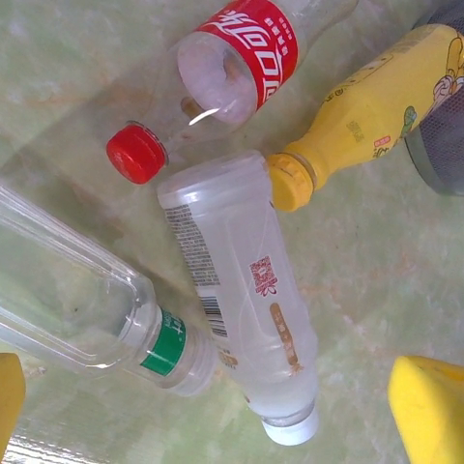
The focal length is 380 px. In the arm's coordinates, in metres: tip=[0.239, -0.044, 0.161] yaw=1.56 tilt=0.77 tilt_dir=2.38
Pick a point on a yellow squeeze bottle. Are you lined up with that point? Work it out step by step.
Yellow squeeze bottle: at (375, 98)
Spot straight below the gripper: (65, 286)
Gap right in the picture ≈ 0.201 m
Gap up in the picture ≈ 0.132 m
Picture right, in the arm's axes = (cos(yaw), sin(yaw)) = (cos(1.56), sin(1.56)) = (0.011, 1.000)
Picture up, in the arm's axes = (-sin(yaw), cos(yaw)) = (-1.000, 0.011)
Move = gap right × picture right + gap up × picture up = 0.201 × (0.011, 1.000) + 0.132 × (-1.000, 0.011) = (-0.130, 0.202) m
New position = tip + move = (0.239, -0.044) + (-0.130, 0.202) = (0.109, 0.158) m
Distance to move = √((-0.130)² + 0.202²) = 0.240 m
Lined up (within 0.02 m)? 0.240 ≥ 0.02, so no
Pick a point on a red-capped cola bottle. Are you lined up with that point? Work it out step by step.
Red-capped cola bottle: at (230, 68)
Spot straight below the gripper: (65, 286)
Gap right in the picture ≈ 0.073 m
Gap up in the picture ≈ 0.124 m
Picture right, in the arm's axes = (cos(yaw), sin(yaw)) = (cos(1.56), sin(1.56)) = (0.011, 1.000)
Picture up, in the arm's axes = (-sin(yaw), cos(yaw)) = (-1.000, 0.011)
Move = gap right × picture right + gap up × picture up = 0.073 × (0.011, 1.000) + 0.124 × (-1.000, 0.011) = (-0.123, 0.074) m
New position = tip + move = (0.239, -0.044) + (-0.123, 0.074) = (0.116, 0.030) m
Distance to move = √((-0.123)² + 0.074²) = 0.144 m
Lined up (within 0.02 m)? 0.144 ≥ 0.02, so no
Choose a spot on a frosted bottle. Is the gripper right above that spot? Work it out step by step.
Frosted bottle: at (244, 300)
Spot straight below the gripper: (65, 286)
Gap right in the picture ≈ 0.086 m
Gap up in the picture ≈ -0.007 m
Picture right, in the arm's axes = (cos(yaw), sin(yaw)) = (cos(1.56), sin(1.56)) = (0.011, 1.000)
Picture up, in the arm's axes = (-sin(yaw), cos(yaw)) = (-1.000, 0.011)
Move = gap right × picture right + gap up × picture up = 0.086 × (0.011, 1.000) + (-0.007) × (-1.000, 0.011) = (0.008, 0.086) m
New position = tip + move = (0.239, -0.044) + (0.008, 0.086) = (0.247, 0.042) m
Distance to move = √(0.008² + 0.086²) = 0.086 m
Lined up (within 0.02 m)? 0.086 ≥ 0.02, so no
